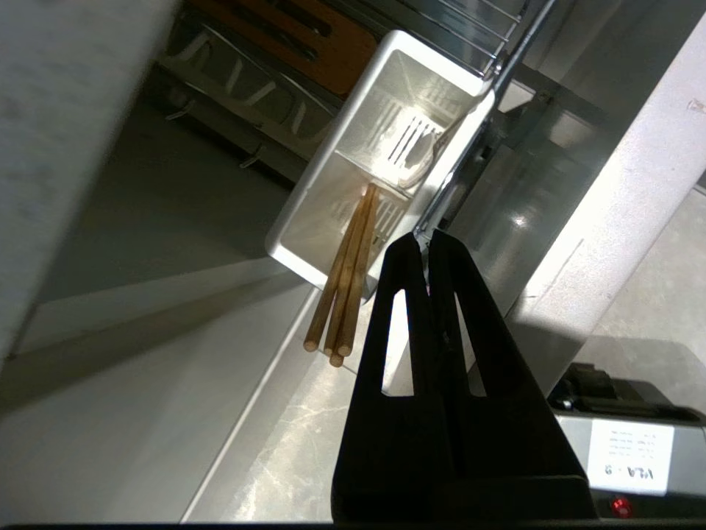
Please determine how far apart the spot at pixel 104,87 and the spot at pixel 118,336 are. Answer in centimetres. roughly 14.2 centimetres
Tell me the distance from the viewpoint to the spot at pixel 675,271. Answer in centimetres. 77.3 centimetres, roughly.
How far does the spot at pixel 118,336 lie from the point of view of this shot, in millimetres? 215 millimetres from the camera.
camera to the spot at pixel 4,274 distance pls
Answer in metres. About 0.107 metres.
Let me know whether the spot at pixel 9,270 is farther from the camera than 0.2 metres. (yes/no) No.
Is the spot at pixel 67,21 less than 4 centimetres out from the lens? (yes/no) No.
